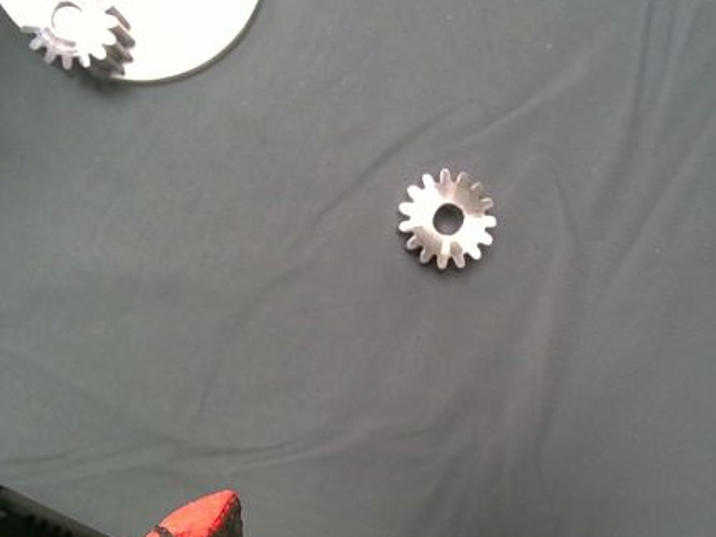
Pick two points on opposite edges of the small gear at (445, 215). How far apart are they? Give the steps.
True span ≈ 4.8 cm
Edges: (429, 175), (465, 262)
Apparent span = √((465 - 429)² + (262 - 175)²) = 94 px
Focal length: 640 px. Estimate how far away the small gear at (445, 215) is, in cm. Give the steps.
Depth = focal length × true span / apparent span = 640 × 4.8 / 94 = 32.7 cm
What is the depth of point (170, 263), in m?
0.339
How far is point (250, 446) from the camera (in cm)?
35.7
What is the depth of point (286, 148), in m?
0.339
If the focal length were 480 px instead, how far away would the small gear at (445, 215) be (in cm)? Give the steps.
Depth = focal length × true span / apparent span = 480 × 4.8 / 94 = 24.5 cm
